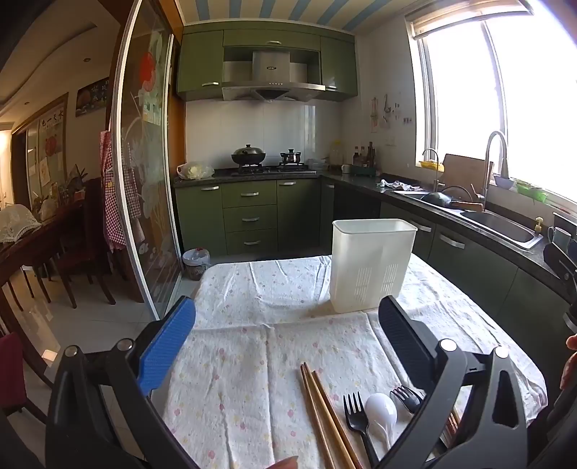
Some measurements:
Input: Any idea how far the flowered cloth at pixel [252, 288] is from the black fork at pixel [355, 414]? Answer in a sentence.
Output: A straight line from the flowered cloth at pixel [252, 288] to the black fork at pixel [355, 414] would be 328 millimeters long.
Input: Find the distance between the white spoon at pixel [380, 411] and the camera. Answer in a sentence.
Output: The estimated depth of the white spoon at pixel [380, 411] from the camera is 179 millimeters.
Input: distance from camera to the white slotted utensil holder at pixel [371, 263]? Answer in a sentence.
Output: The white slotted utensil holder at pixel [371, 263] has a depth from the camera of 343 millimeters.
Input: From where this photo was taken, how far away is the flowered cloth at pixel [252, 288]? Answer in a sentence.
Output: The distance between the lens and the flowered cloth at pixel [252, 288] is 463 millimeters.
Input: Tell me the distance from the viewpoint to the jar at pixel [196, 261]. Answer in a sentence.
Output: In this image, the depth of the jar at pixel [196, 261] is roughly 1714 millimeters.
